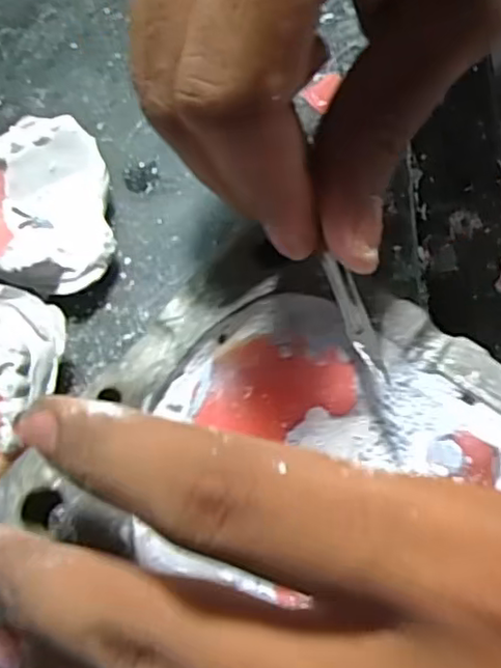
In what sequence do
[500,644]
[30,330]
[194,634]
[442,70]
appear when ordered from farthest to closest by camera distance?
1. [30,330]
2. [442,70]
3. [194,634]
4. [500,644]

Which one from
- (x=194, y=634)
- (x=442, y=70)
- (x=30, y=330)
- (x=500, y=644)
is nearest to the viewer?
(x=500, y=644)

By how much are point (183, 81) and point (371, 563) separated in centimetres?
9.0

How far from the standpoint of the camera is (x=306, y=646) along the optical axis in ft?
0.343

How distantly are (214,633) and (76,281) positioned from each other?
0.138m

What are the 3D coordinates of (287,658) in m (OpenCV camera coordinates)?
(0.006, 0.051, 0.105)

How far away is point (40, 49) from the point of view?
281 mm

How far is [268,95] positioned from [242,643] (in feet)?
0.310

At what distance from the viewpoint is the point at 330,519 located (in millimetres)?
100

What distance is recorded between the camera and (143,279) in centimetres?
23.2

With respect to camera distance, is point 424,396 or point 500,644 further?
point 424,396

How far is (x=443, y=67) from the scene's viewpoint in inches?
5.75

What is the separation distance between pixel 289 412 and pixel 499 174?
0.131 m

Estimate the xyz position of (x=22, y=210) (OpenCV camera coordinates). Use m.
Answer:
(-0.081, -0.044, 0.240)

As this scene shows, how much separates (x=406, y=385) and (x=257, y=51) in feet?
0.302

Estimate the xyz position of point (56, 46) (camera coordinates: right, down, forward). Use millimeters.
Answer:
(-81, -120, 281)

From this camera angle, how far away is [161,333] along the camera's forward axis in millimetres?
179

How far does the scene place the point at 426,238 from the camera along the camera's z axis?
230 mm

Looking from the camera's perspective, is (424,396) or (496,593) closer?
(496,593)

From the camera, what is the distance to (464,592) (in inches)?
3.65

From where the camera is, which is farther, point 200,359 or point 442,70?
point 200,359

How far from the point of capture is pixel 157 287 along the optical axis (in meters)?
0.230
